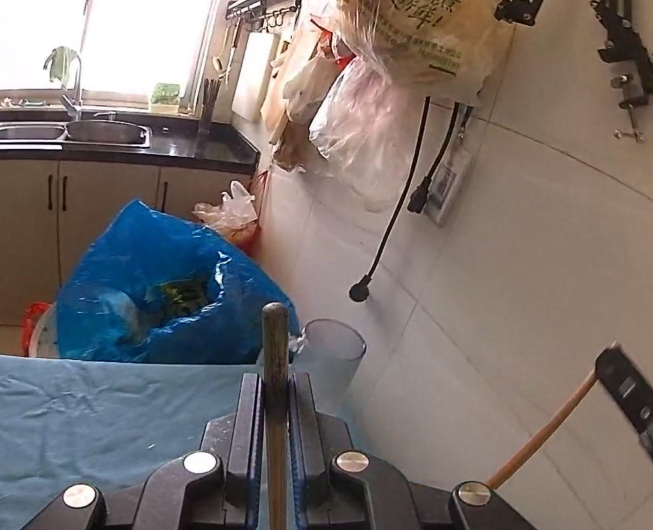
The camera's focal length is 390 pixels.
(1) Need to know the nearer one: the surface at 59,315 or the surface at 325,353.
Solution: The surface at 325,353.
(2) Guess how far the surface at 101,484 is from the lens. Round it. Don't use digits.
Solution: Thirty-three centimetres.
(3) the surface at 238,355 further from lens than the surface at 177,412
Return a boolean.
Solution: True
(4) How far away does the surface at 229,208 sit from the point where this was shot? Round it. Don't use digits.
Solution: One hundred eighteen centimetres.
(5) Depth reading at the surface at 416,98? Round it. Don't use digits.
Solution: Fifty-eight centimetres.
